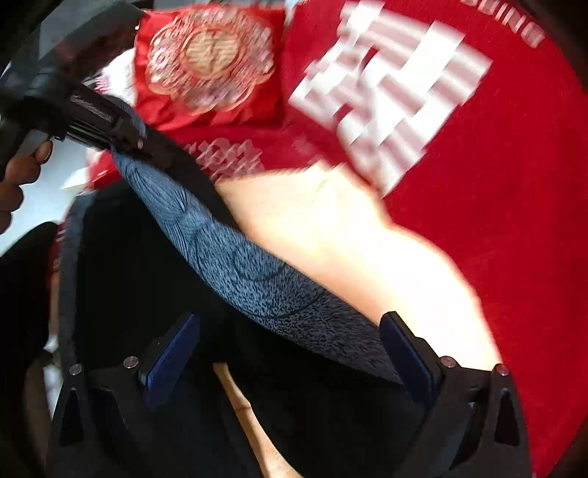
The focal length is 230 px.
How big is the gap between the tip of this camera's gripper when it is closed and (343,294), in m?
0.13

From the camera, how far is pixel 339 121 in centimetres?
33.8

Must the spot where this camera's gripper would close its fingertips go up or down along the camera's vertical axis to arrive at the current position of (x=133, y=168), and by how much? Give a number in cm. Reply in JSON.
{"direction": "up", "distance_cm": 10.2}

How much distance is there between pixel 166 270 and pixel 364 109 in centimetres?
35.8

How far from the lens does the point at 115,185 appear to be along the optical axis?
10.65 inches

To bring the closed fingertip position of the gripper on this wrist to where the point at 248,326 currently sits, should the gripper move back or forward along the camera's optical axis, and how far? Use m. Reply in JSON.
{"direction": "forward", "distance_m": 0.070}

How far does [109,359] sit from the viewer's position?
14.4cm

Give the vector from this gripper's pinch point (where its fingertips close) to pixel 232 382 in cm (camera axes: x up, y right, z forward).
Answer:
(-8.1, -5.0, 4.3)

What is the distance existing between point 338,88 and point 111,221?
42.5 cm

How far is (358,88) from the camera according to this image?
11.59 inches

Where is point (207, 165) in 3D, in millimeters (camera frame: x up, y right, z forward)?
(143, -134, 347)

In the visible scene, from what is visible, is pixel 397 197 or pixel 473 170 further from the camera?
pixel 397 197

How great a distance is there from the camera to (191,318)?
3.93 inches

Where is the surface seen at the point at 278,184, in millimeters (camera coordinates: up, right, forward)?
(102, -14, 342)

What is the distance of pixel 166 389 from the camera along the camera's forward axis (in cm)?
6.7

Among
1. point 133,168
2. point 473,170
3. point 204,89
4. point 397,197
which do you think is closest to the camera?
point 133,168

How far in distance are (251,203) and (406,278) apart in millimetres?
232

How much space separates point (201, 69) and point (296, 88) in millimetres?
229

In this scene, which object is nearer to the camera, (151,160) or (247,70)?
(151,160)

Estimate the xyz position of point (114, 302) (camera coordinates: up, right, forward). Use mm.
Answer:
(-53, -178, 178)

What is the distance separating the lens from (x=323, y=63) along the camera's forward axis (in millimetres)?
348

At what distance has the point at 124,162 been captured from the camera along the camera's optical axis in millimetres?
138

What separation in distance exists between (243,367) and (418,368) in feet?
0.51

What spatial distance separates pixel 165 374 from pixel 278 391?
13.1cm

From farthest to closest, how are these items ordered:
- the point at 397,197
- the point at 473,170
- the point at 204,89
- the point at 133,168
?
the point at 204,89
the point at 397,197
the point at 473,170
the point at 133,168

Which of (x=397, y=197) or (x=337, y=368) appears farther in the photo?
(x=397, y=197)

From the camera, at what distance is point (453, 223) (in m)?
0.23
